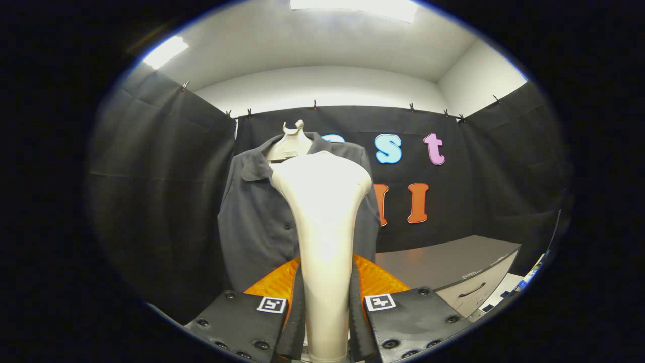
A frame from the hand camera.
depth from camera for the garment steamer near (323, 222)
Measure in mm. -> Estimated at 117 mm.
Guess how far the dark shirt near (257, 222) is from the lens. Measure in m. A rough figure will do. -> The camera is 0.41 m from the dark shirt near (257, 222).
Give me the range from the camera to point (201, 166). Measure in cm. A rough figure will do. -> That's 88 cm.
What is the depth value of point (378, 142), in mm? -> Estimated at 1164 mm.
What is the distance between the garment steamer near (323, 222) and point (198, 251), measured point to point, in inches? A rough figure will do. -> It comes to 42 in.
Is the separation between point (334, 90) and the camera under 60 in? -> nope
